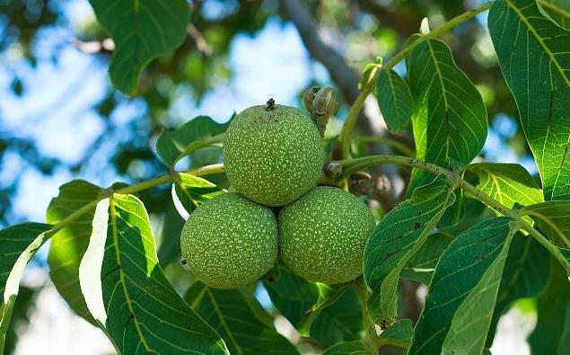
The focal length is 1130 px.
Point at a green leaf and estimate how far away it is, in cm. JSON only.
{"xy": [444, 110], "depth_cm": 55.9}
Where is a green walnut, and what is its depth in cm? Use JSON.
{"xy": [273, 154], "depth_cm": 49.8}
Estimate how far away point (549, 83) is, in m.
0.509
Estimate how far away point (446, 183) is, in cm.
49.2
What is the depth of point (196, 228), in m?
0.495
